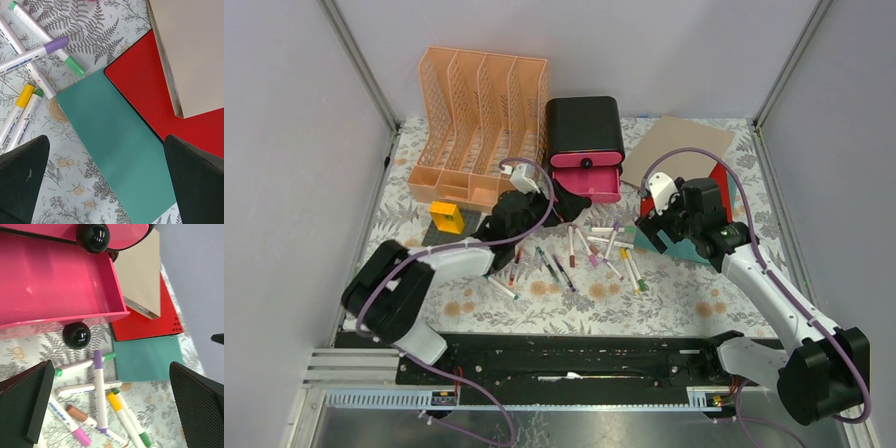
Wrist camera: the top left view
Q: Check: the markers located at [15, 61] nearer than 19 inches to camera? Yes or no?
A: Yes
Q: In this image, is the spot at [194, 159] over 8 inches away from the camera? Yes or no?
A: No
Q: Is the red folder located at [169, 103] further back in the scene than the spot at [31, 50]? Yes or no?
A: Yes
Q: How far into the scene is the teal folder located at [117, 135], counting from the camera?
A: The teal folder located at [117, 135] sits about 29.4 centimeters away.
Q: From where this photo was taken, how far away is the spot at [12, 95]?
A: It's about 25.5 centimeters away.
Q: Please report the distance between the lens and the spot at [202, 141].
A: 31.1 centimeters from the camera.
